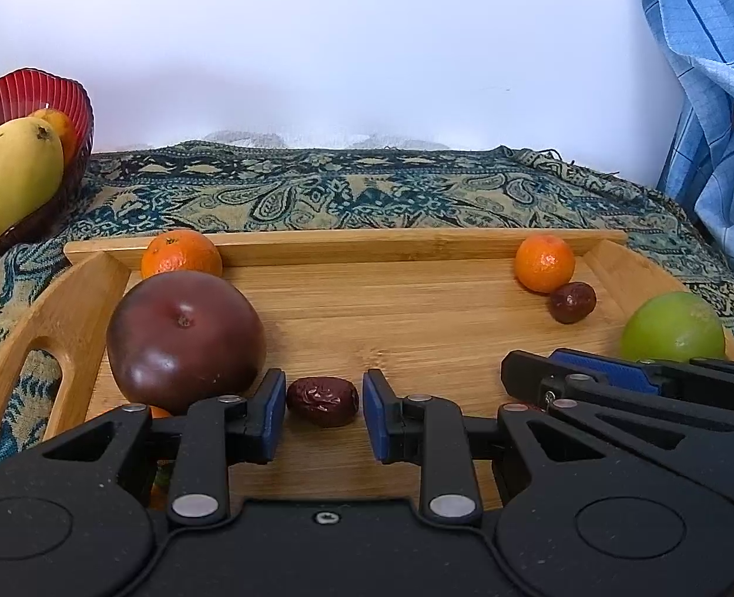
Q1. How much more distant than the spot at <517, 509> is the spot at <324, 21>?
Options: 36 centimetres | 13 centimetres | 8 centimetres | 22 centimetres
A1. 36 centimetres

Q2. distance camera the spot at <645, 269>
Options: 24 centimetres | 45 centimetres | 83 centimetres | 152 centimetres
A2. 24 centimetres

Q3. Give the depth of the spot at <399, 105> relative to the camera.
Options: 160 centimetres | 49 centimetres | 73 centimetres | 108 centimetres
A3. 49 centimetres

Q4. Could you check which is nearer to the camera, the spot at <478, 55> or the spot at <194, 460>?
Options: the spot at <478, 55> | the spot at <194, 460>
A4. the spot at <194, 460>

